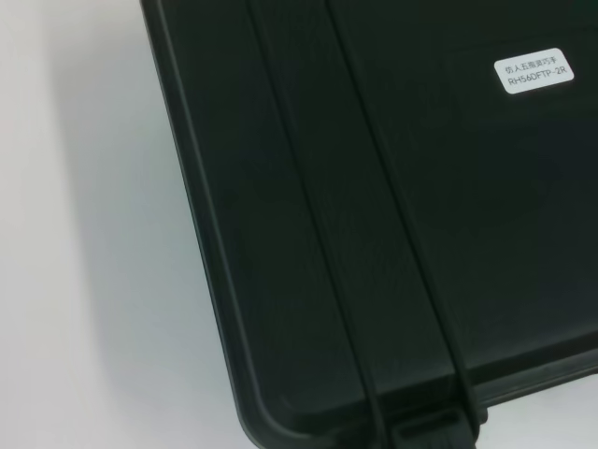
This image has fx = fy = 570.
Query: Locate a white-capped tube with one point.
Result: There isn't a white-capped tube in this view.
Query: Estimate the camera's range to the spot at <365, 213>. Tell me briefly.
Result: In camera coordinates, the spot at <365, 213> has a depth of 0.185 m.
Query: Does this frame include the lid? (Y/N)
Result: Y
